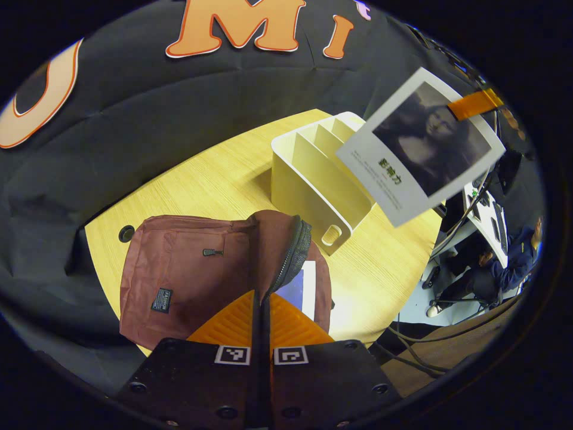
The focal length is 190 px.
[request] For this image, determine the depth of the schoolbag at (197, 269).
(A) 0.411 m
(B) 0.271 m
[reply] B
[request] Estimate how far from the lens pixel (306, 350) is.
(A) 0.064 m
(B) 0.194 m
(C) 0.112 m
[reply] A
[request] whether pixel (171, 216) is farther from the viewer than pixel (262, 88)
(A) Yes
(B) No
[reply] B
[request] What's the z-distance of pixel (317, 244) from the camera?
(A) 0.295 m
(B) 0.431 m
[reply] B
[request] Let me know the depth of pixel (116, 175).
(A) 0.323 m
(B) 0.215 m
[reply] A
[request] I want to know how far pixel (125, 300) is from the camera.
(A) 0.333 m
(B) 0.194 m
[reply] B
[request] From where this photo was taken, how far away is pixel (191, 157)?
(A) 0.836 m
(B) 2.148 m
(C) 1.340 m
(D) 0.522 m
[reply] D
